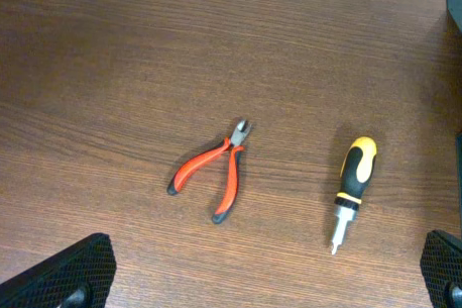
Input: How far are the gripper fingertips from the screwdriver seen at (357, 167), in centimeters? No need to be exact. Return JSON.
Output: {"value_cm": 24}
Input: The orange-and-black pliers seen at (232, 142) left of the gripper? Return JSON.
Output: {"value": true}
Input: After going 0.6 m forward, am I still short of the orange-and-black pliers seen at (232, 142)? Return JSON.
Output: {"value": false}
